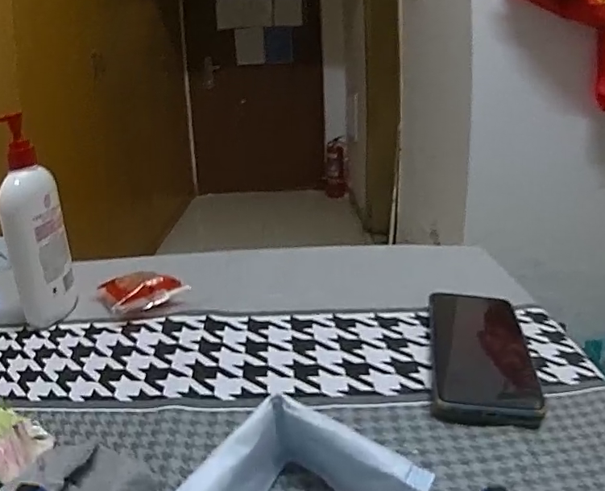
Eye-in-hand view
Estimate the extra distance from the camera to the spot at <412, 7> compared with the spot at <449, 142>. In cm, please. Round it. Approx. 27 cm.
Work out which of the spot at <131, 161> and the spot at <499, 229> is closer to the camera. The spot at <499, 229>.
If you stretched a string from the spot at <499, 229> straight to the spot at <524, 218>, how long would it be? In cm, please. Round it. Approx. 9 cm.
